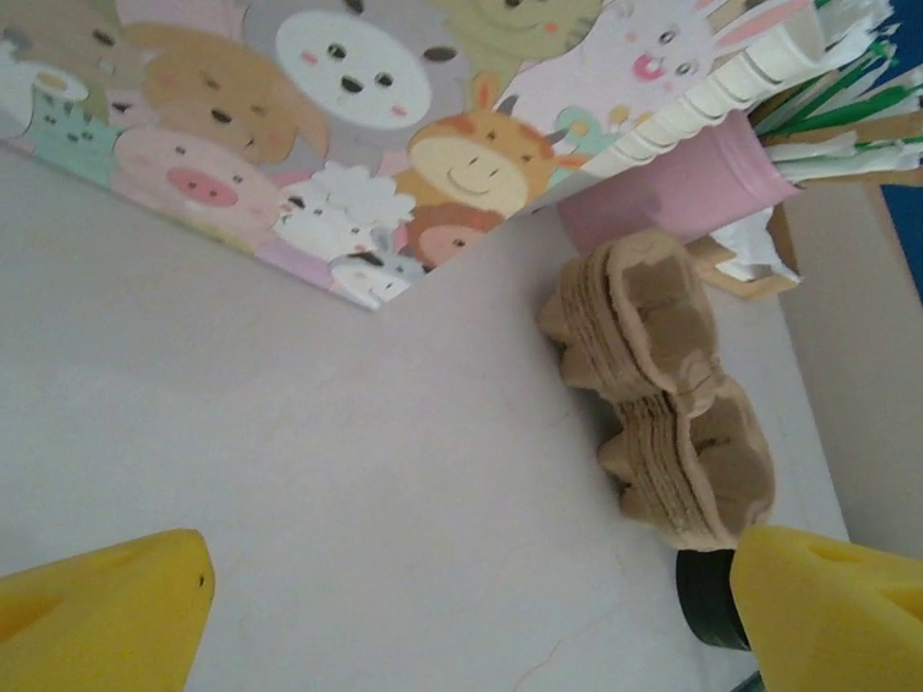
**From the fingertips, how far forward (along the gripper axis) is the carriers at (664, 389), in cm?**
Around 23.1 cm to go.

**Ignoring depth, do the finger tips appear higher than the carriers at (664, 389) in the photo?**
No.

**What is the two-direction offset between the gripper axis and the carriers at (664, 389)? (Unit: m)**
To line the gripper up with the carriers at (664, 389) in its own frame, it should move 0.120 m to the right and 0.102 m down.

